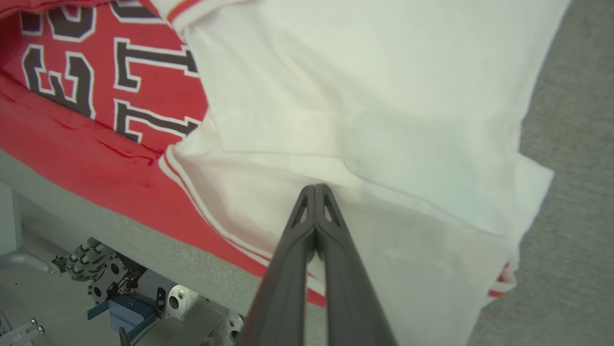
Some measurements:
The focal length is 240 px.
Not the pixel distance, the real one: how far is pixel <352, 42> from pixel <342, 133>?
3.5 cm
Please estimate how far pixel <270, 19> lies from pixel <294, 98>.
I get 3.2 cm.
What's the depth to pixel <356, 158>?
Roughly 9.9 cm from the viewpoint.
If I'm looking through this camera, how far away is pixel <342, 133>?
9.8 cm or so.
